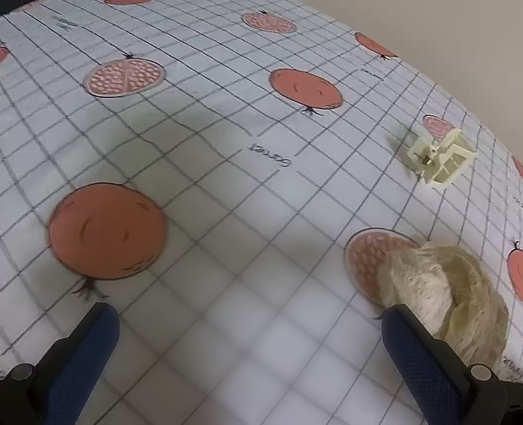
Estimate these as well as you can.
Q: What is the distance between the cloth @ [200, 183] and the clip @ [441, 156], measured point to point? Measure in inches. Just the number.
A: 7.1
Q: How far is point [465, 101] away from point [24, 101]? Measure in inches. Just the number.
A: 20.7
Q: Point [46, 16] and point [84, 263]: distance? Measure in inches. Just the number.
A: 14.2
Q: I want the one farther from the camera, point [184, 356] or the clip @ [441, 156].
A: clip @ [441, 156]
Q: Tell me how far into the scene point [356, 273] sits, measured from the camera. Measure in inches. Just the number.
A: 7.1
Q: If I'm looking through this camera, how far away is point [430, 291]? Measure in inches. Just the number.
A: 5.5
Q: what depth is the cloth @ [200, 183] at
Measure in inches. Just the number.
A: 7.4
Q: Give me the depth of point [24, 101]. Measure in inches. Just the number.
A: 7.5
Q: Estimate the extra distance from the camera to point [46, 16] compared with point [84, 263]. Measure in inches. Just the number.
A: 5.0
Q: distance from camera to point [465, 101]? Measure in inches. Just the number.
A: 14.3
